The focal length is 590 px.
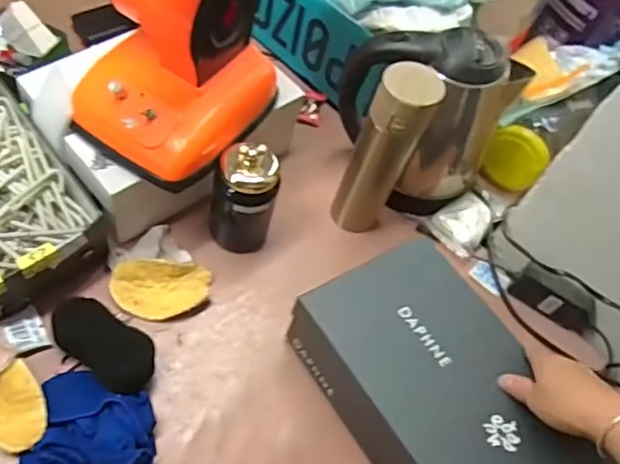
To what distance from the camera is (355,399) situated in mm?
602

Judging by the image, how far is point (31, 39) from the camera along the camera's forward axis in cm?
80.9

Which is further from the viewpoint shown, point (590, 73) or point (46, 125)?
point (590, 73)

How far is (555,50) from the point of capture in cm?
90.5

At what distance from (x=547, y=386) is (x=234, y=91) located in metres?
0.437

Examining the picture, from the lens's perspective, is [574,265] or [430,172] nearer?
[574,265]

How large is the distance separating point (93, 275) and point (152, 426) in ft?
0.666

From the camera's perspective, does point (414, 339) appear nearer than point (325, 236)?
Yes

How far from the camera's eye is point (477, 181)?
0.875 metres

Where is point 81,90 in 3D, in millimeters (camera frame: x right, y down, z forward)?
(-262, -163, 645)

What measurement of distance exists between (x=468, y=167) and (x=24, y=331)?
59.8cm

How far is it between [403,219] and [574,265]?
20.9 centimetres

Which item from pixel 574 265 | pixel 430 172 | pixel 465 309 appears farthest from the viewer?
pixel 430 172

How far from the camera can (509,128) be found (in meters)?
0.841

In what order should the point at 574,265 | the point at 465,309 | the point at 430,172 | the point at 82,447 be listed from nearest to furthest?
1. the point at 82,447
2. the point at 465,309
3. the point at 574,265
4. the point at 430,172

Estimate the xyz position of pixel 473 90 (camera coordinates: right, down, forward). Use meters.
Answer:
(0.186, -0.164, 0.717)

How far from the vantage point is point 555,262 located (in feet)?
2.454

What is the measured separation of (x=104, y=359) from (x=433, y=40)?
516 millimetres

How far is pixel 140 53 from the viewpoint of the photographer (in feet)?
2.107

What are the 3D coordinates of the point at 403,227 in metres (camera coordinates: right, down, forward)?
(0.122, -0.005, 0.812)

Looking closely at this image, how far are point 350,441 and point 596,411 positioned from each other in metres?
0.244

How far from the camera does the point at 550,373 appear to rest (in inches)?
21.40

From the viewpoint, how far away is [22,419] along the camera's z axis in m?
0.560
